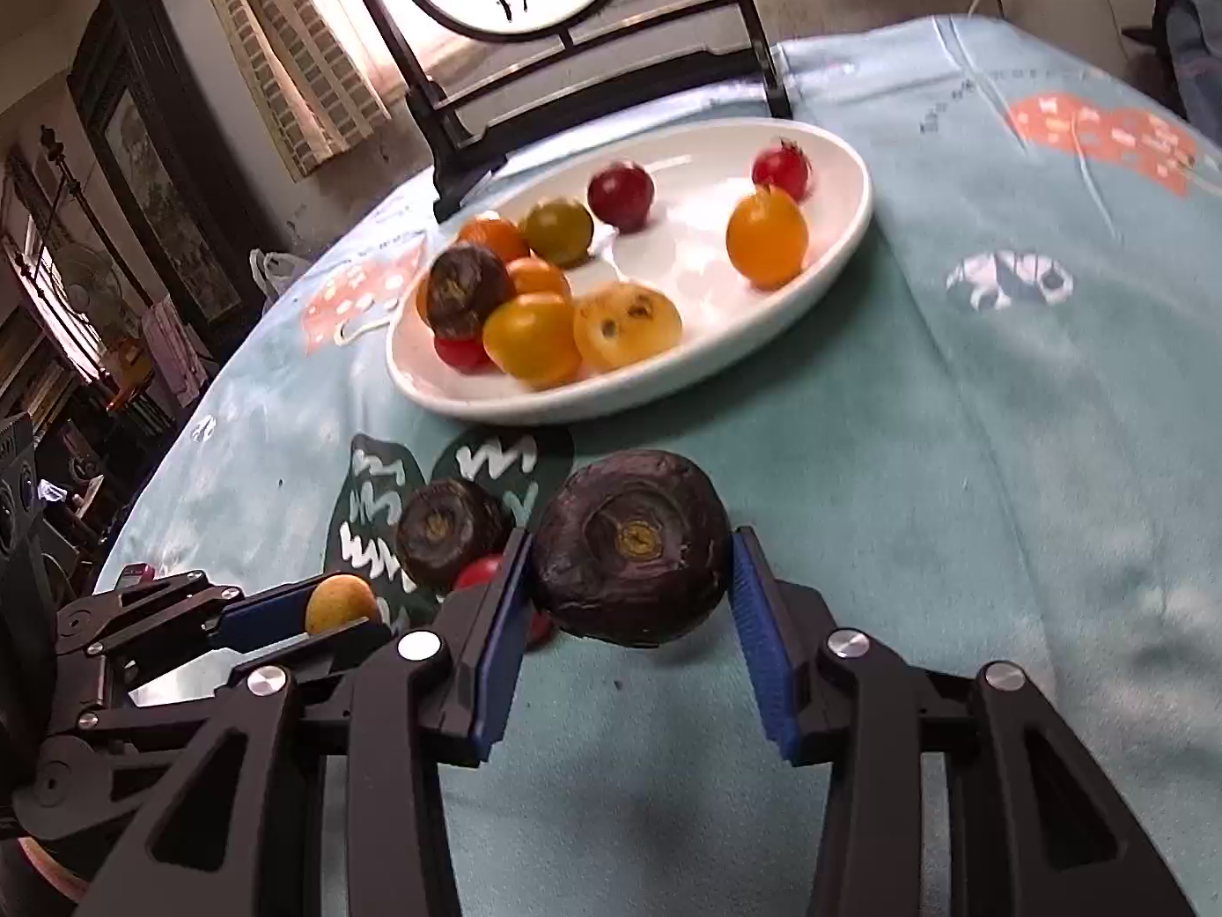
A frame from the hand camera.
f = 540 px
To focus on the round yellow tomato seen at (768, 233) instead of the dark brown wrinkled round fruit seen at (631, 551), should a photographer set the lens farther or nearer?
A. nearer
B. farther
B.
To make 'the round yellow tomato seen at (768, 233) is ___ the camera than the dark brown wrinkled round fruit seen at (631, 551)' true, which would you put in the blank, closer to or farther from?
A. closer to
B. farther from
B.
